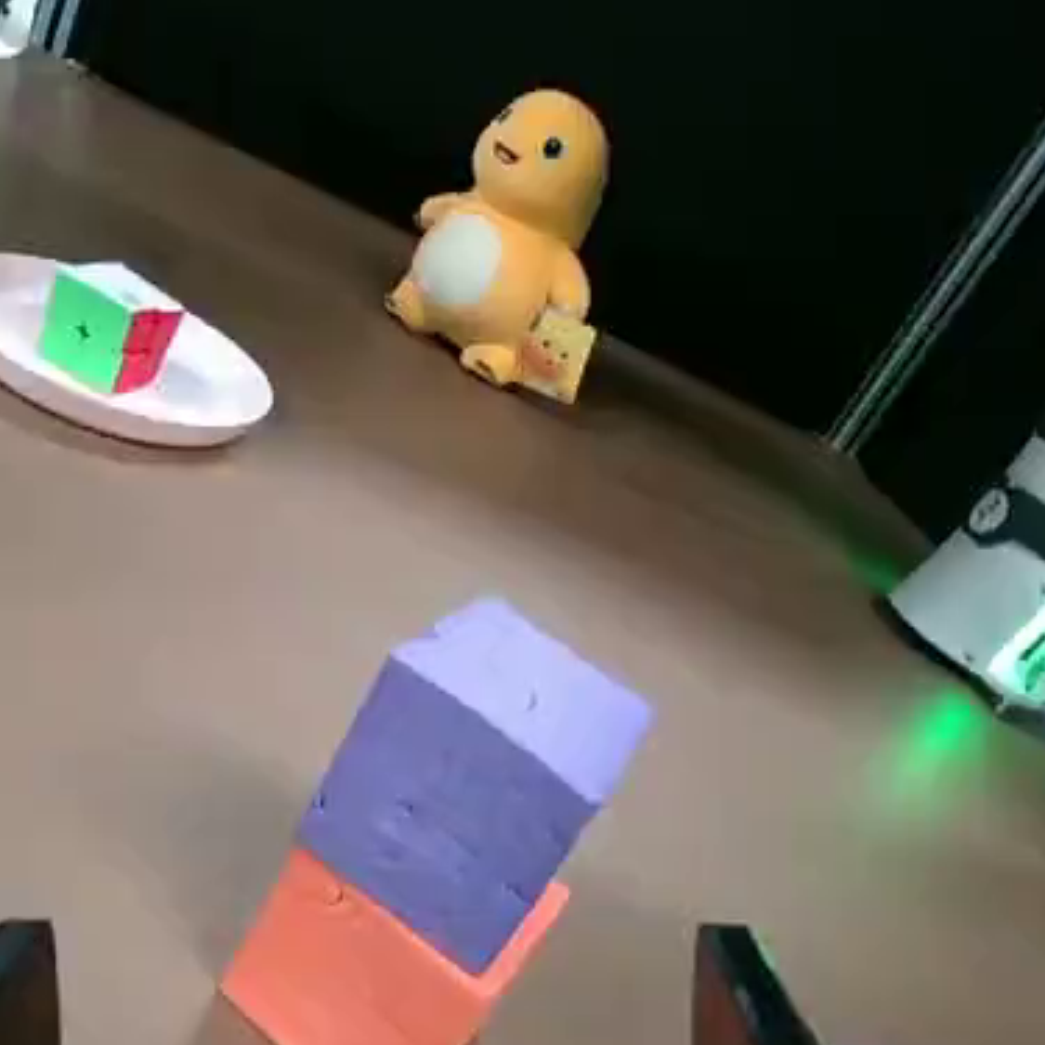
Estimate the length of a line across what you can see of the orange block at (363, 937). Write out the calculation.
Physical size ~ 6.3 cm
Edges: (279, 878), (484, 1022)
Apparent size = sqrt((484 - 279)**2 + (1022 - 878)**2) = 251 px
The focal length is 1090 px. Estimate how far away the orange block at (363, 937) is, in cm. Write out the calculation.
Depth = focal length * physical size / apparent size = 1090 * 6.3 / 251 = 27.4 cm
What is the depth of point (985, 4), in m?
1.273
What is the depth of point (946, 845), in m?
0.604
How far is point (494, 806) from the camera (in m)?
0.250
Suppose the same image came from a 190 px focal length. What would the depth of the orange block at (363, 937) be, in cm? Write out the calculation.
Depth = focal length * physical size / apparent size = 190 * 6.3 / 251 = 4.8 cm
